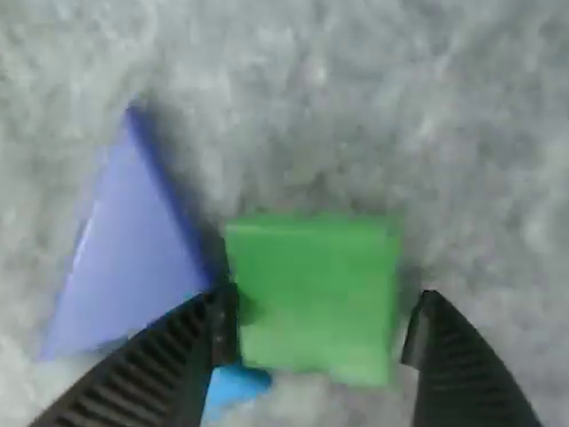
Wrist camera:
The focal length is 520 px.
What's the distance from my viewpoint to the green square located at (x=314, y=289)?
Approximately 11.4 cm.
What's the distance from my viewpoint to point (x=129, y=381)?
Approximately 8.8 cm.
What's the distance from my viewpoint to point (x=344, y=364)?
Approximately 12.1 cm.
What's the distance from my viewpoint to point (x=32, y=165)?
Approximately 10.8 cm.
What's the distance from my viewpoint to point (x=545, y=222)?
Approximately 11.7 cm.
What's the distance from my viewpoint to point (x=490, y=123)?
Approximately 10.7 cm.
